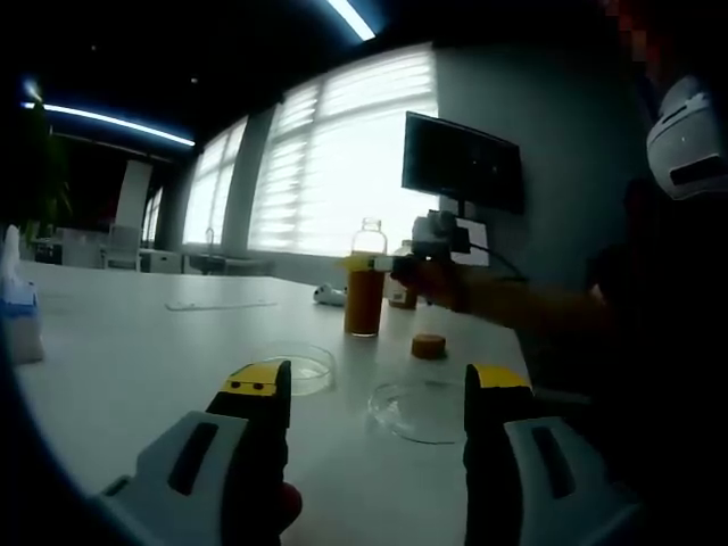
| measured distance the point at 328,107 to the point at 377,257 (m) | 2.05 |
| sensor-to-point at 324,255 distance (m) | 1.71 |
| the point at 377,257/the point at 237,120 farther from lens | point at 237,120 |
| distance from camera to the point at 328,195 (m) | 1.74 |
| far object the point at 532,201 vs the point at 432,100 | point at 432,100 |
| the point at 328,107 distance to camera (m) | 1.83 |
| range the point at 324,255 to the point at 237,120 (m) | 2.78 |
